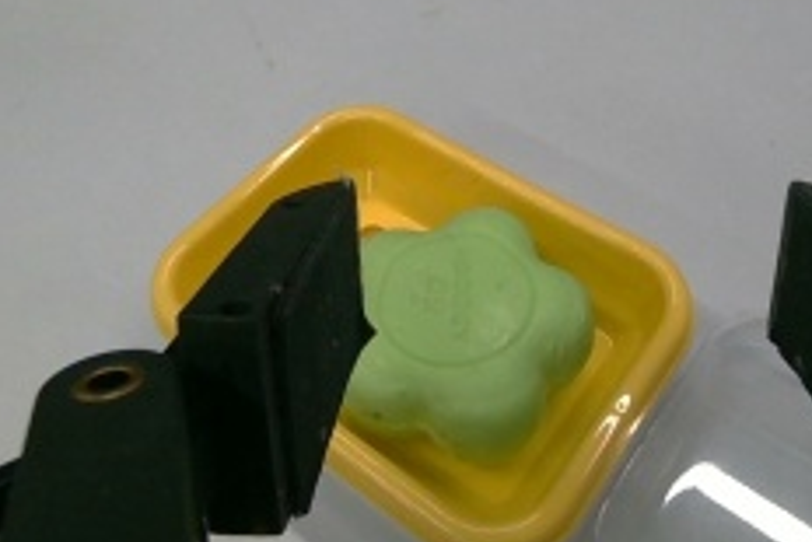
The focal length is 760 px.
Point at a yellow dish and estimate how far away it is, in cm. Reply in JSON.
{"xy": [495, 515], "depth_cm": 17.0}
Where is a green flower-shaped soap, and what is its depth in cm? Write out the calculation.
Position in the image: (481, 312)
Edges: (460, 452), (484, 212)
Span in pixels = √((484 - 460)² + (452 - 212)²) = 241 px
Physical span ≈ 6.1 cm
Depth = focal length × physical span / span in pixels = 760 × 6.1 / 241 = 19.2 cm
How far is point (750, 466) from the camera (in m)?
0.20
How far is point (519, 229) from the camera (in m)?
0.20
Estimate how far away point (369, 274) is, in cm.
19.1
